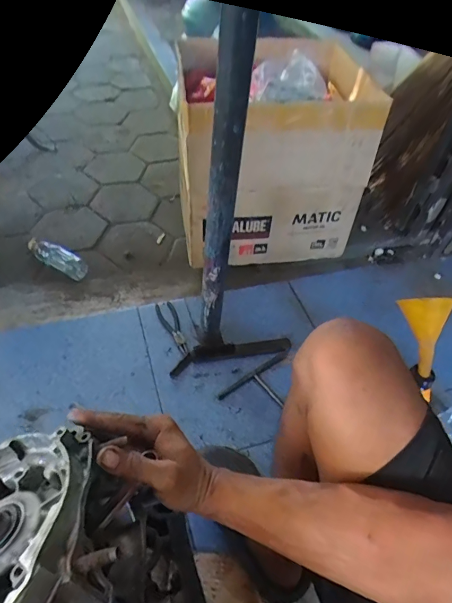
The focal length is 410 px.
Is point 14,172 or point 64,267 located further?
point 14,172

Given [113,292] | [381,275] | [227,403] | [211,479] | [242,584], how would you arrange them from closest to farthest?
[211,479] → [242,584] → [227,403] → [113,292] → [381,275]

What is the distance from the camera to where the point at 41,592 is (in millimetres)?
260

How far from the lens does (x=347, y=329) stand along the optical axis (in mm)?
394

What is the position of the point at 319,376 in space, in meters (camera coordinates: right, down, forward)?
(0.088, 0.071, 0.391)

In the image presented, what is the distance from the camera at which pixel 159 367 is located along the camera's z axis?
0.88 metres

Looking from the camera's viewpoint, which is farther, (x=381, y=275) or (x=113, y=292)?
(x=381, y=275)

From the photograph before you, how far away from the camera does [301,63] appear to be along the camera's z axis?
80.5 centimetres

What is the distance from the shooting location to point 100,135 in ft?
4.80

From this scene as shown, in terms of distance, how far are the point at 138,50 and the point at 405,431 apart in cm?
211.3

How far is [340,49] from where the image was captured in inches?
41.38

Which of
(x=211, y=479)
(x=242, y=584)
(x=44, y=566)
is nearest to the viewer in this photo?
(x=44, y=566)

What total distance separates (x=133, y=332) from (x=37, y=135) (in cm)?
95.0

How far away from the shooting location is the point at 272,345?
36.91 inches

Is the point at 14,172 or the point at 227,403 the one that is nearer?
the point at 227,403

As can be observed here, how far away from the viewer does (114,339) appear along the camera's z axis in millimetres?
915

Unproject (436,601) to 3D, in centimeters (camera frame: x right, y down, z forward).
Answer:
(15.9, 22.7, 31.1)

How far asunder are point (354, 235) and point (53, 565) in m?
1.05

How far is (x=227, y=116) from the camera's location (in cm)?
53.2

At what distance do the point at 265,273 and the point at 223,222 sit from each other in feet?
1.55

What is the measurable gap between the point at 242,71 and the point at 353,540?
1.685 feet

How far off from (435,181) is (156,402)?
0.83 metres

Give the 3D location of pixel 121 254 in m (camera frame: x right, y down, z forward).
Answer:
(-0.293, -0.132, 1.157)
